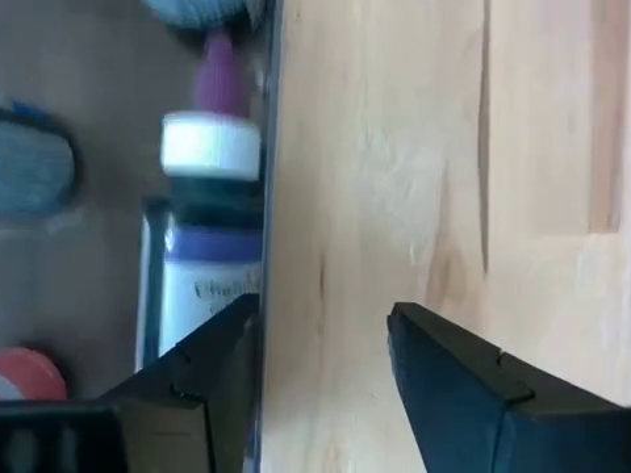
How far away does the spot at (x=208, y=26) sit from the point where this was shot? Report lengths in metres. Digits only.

0.137

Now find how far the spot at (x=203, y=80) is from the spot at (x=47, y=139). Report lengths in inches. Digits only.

2.1

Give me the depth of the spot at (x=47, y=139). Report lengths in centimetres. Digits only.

12.8

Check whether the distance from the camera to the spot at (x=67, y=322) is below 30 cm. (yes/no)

Yes

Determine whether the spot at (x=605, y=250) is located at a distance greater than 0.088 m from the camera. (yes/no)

Yes

